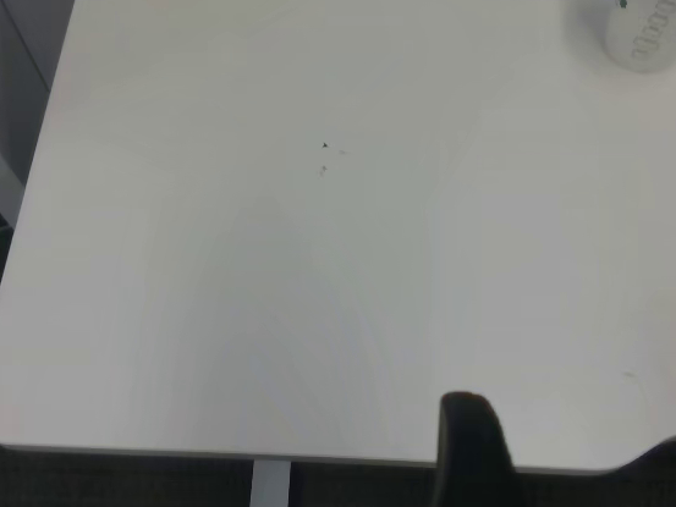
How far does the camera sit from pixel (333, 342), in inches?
Roughly 20.0 in.
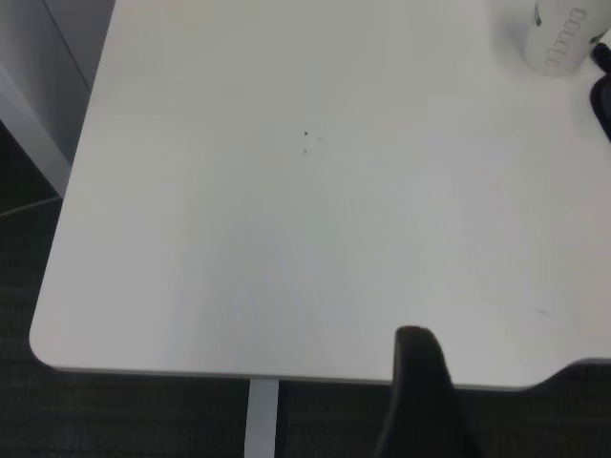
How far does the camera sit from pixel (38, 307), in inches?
Roughly 20.1 in.
